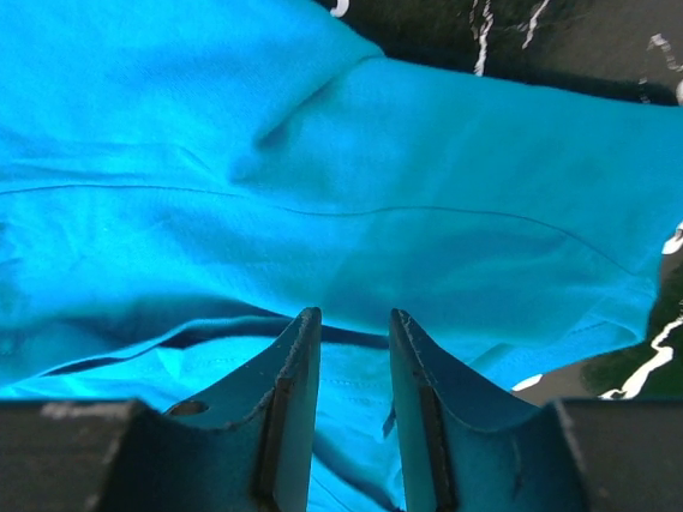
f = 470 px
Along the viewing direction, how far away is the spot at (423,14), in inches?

5.0

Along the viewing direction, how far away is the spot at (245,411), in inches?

2.8

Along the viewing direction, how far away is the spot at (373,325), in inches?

6.7

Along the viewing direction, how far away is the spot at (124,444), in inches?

1.3

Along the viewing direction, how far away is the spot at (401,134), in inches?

5.4

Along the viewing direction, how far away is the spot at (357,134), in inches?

5.5

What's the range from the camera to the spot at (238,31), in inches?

4.9

